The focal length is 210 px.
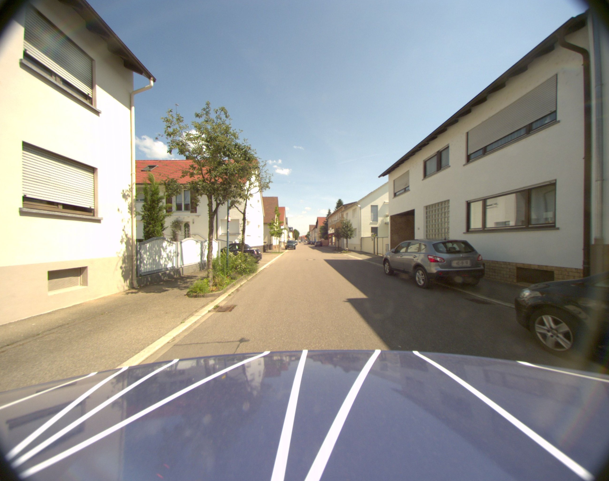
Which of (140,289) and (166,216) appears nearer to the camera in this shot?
(140,289)

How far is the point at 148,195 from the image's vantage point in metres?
8.91

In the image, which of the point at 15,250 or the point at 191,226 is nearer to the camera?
the point at 15,250

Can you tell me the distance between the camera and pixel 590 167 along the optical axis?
486 centimetres

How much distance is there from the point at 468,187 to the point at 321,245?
157 ft

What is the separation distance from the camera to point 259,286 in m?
8.09

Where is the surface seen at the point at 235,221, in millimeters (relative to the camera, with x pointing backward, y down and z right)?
(-18373, -1590, -5832)

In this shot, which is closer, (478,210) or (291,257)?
(478,210)

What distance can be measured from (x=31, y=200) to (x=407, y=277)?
11.3 metres

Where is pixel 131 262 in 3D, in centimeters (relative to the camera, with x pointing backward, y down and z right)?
(-648, 67, -518)

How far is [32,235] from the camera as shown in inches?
164

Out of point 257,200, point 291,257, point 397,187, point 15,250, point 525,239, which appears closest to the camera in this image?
point 15,250

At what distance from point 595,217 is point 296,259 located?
1576 cm

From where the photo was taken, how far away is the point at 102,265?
18.4 ft

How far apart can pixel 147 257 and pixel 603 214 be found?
471 inches

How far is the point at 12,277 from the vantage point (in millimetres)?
3856

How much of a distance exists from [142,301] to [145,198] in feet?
15.0

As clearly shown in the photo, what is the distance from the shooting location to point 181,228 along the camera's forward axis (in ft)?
60.3

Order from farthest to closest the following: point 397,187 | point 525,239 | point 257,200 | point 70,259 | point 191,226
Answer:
point 257,200 → point 191,226 → point 397,187 → point 525,239 → point 70,259

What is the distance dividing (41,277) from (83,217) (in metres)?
1.69

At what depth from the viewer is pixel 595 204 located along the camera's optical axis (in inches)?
183

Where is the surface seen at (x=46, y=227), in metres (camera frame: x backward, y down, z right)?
(-4.38, -0.27, -5.20)

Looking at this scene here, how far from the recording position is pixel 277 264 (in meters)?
15.0
